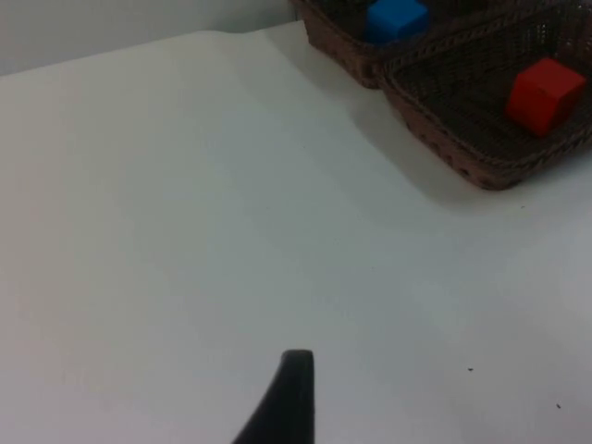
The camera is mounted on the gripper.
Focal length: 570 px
From the camera, how far is point (264,422)? In cm, please. -> 8.5
How far would I have to move to get from point (511,367) to the red cube at (544,92) in a straight line? In cm, please. -> 27.3
I'd like the distance from the camera to the blue cube at (398,18). In cm, please. -> 63.1
Please give distance of the blue cube at (398,18) from point (55,293). In cm, please. -> 45.1
